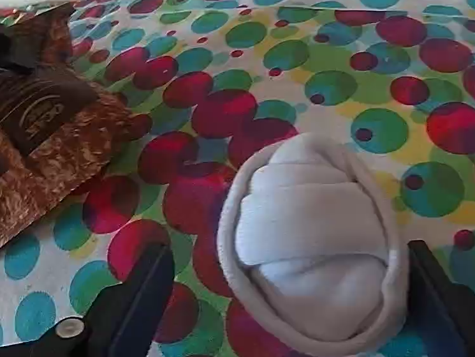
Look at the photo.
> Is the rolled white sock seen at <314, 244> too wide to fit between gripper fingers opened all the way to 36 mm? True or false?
true
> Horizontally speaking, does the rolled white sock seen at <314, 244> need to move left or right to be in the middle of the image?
left
